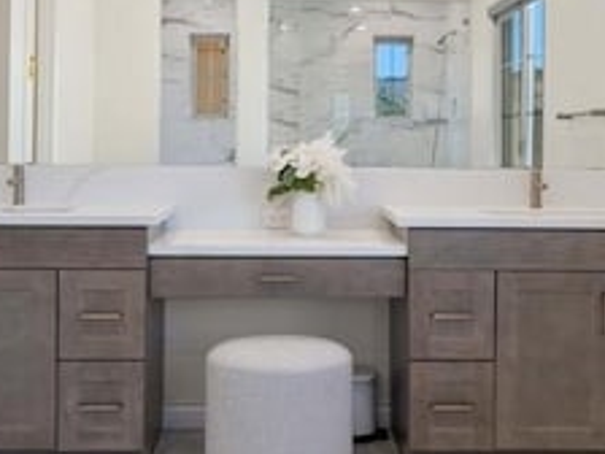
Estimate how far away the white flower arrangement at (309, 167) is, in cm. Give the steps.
Edge pixels: (269, 167), (351, 168)
Actual span: about 30.2 cm
Apparent span = sqrt((351 - 269)^2 + (168 - 167)^2) = 82 px
Focal length: about 880 px
Distance from the camera = focal length * actual span / apparent span = 880 * 30.2 / 82 = 324.1 cm
